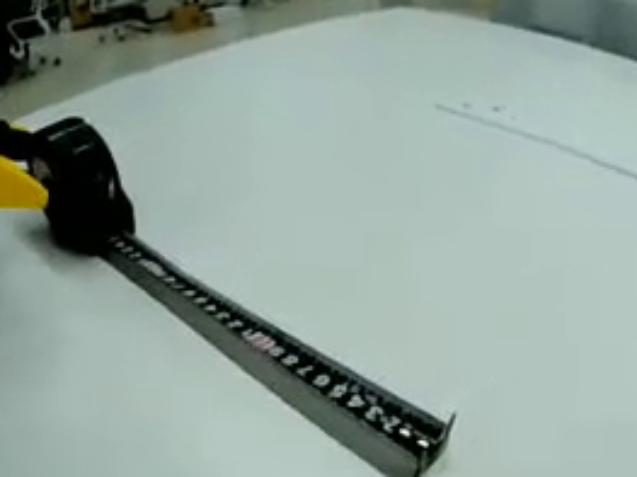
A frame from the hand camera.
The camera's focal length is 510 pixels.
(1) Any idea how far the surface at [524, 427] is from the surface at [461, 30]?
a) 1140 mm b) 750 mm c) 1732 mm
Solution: b)
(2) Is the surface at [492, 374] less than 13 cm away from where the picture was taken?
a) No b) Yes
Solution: a)
